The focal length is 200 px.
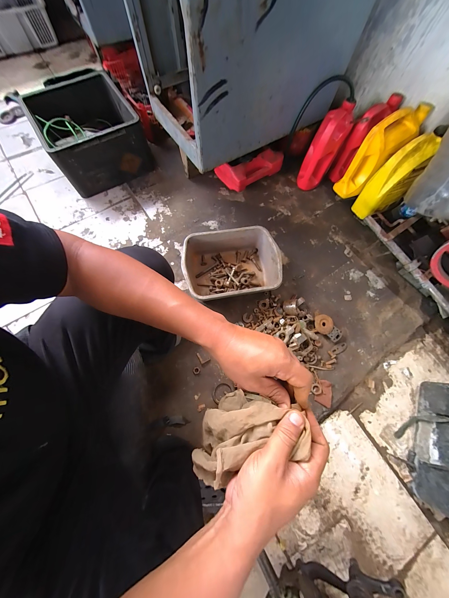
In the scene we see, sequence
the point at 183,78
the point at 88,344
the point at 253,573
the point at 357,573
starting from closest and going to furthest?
the point at 88,344
the point at 357,573
the point at 253,573
the point at 183,78

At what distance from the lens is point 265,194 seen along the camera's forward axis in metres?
0.938

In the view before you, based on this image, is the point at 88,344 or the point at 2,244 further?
the point at 88,344

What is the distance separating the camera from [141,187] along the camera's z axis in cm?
91.7

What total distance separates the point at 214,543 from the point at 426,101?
3.897 ft

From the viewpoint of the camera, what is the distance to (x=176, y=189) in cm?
93.5

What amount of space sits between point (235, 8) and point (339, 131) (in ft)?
1.573

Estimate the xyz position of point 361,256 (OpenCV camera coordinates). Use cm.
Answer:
(57.2, -17.8, 84.8)

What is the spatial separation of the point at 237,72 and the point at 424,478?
4.052 ft

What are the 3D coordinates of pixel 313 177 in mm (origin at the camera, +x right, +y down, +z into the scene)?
(383, -522, 876)

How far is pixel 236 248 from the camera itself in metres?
0.835

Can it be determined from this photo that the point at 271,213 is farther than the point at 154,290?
Yes

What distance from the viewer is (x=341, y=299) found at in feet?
2.605

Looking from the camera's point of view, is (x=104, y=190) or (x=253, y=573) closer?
(x=253, y=573)

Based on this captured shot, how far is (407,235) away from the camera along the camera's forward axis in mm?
819

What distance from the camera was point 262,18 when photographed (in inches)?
17.46

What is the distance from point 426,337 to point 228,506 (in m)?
0.933

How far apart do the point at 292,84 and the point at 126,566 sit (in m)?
1.117

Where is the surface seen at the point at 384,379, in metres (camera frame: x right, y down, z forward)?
(0.565, 0.286, 0.718)

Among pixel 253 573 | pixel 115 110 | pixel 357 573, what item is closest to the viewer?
pixel 357 573

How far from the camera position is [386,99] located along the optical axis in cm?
72.7

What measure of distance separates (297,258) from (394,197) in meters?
0.432

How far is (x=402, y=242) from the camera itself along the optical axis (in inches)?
33.05
